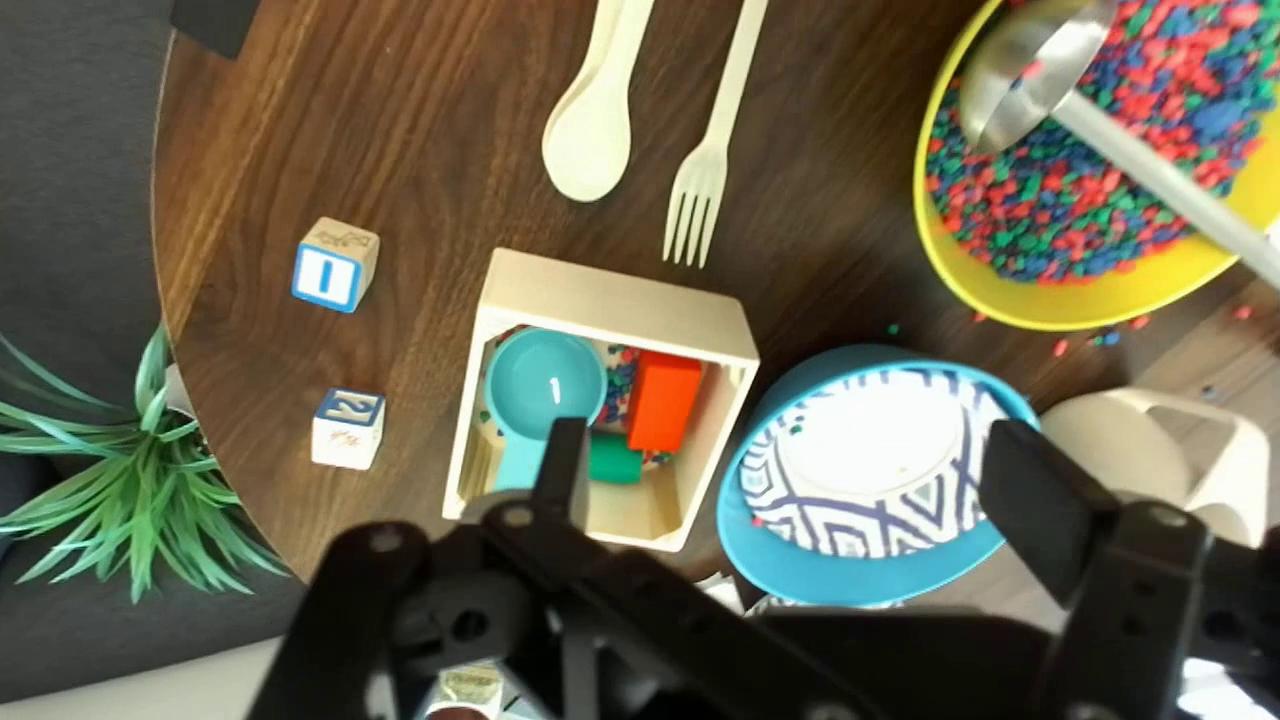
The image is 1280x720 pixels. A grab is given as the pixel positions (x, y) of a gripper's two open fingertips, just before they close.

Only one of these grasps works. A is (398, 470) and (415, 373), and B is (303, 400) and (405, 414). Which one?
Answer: B

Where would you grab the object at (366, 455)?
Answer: [[305, 410], [402, 426]]

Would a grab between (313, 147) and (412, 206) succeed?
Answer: No

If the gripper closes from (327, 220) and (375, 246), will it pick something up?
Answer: No

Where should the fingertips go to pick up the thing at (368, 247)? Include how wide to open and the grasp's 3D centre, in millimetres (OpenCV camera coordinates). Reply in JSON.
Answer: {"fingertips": [[286, 240], [395, 273]], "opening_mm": 52, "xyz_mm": [-150, -52, 363]}

